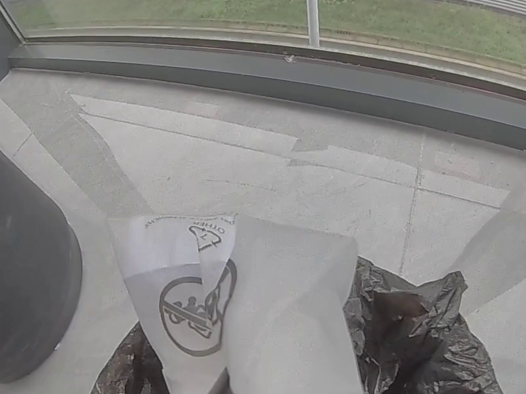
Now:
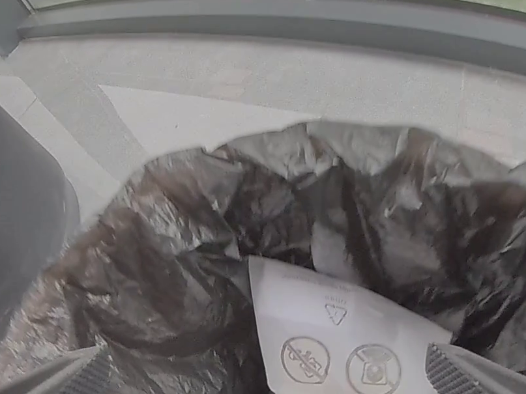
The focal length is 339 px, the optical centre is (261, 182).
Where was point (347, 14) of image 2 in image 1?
[324, 78]
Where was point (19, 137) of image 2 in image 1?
[30, 193]
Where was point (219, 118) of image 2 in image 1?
[208, 172]
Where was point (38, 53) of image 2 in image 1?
[29, 85]
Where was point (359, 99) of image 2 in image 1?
[331, 161]
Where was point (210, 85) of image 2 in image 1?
[199, 139]
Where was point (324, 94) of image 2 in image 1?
[301, 154]
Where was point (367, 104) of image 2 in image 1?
[338, 165]
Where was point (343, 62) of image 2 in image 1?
[319, 123]
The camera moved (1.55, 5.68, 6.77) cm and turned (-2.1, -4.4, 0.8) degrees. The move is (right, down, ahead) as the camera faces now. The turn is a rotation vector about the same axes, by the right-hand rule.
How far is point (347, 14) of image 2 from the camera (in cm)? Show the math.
In image 1: (324, 78)
Lens distortion: too large to triangulate
Depth by eye ≈ 47.4 cm
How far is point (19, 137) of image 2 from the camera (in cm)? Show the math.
In image 1: (30, 193)
Lens distortion: too large to triangulate
Depth by eye ≈ 35.0 cm
